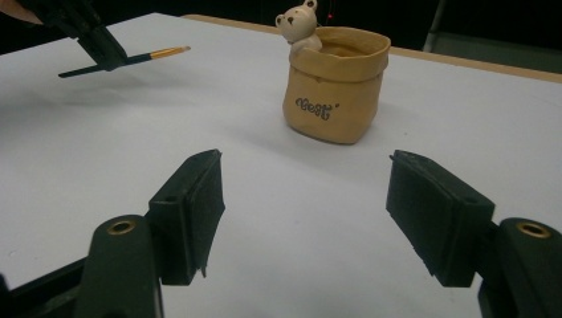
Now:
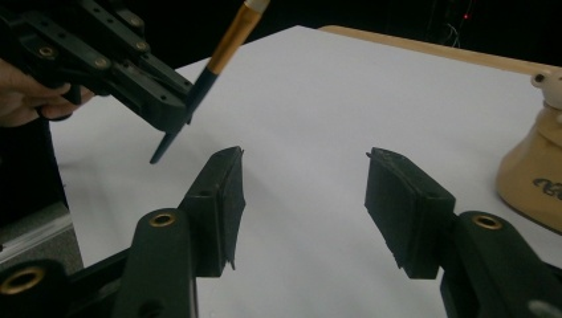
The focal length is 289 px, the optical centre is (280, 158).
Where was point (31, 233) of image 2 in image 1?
out of view
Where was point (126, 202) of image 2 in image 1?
out of view
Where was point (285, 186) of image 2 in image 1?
[111, 142]
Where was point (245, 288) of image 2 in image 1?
[52, 226]
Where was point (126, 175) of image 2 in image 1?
out of view
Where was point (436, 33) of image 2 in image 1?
hidden
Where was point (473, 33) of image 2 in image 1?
hidden
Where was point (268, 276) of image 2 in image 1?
[78, 212]
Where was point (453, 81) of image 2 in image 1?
[280, 51]
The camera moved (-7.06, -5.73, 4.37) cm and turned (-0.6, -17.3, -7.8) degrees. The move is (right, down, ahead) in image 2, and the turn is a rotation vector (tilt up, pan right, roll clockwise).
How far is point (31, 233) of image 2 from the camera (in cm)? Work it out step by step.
Same point in image 1: out of view, so can't triangulate
Depth ≈ 117.9 cm
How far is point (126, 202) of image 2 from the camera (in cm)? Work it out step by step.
Same point in image 1: out of view, so can't triangulate
Depth ≈ 25.8 cm
